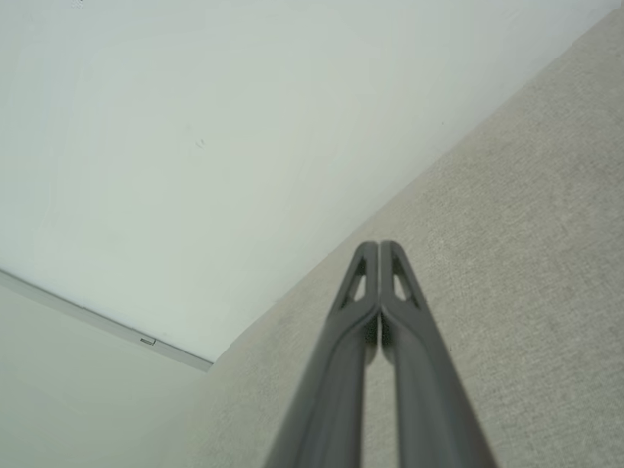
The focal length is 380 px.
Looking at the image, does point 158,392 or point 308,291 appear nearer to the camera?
point 308,291

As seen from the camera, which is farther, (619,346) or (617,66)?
(617,66)

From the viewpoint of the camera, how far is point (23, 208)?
35.51 inches

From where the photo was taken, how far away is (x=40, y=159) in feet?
2.635

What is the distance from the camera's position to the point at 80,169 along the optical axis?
0.801 metres

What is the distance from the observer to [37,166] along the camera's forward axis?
2.673 ft

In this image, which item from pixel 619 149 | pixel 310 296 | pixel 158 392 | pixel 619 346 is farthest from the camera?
pixel 158 392

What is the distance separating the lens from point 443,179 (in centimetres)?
39.1

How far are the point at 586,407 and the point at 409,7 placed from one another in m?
0.527

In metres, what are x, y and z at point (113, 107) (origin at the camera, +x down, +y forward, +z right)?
(-0.220, 0.696, -0.340)

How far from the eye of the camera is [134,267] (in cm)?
96.3

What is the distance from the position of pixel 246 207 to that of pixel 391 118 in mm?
342

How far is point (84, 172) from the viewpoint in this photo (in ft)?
2.640

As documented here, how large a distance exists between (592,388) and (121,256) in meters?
0.978

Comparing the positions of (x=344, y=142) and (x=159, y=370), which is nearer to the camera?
(x=344, y=142)

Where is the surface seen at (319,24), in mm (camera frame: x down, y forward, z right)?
(-305, 537, 11)

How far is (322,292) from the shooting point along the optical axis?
48.7 centimetres

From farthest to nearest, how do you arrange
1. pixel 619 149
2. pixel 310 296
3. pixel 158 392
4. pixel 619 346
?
pixel 158 392 → pixel 310 296 → pixel 619 149 → pixel 619 346

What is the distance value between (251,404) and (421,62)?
1.716 ft

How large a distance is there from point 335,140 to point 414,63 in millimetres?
179

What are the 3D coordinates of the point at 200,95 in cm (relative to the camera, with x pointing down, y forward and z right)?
(-23.0, 64.8, -18.2)

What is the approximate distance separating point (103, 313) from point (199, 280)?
371 millimetres

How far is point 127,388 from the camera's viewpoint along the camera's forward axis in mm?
1082
